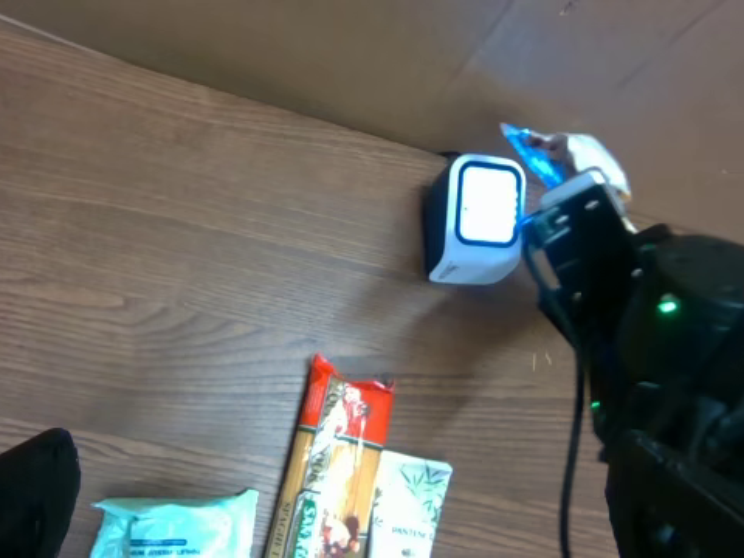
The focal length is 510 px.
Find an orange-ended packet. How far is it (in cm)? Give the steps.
Location: (341, 433)
Edges: (291, 455), (376, 475)
Size in pixels = √((376 - 291)² + (475 - 455)²) = 87 px
Real size ≈ 7.9 cm
Distance = focal length · real size / size in pixels = 510 · 7.9 / 87 = 46.3 cm
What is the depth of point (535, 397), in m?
0.555
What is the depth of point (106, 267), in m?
0.480
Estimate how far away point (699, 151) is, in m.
0.536
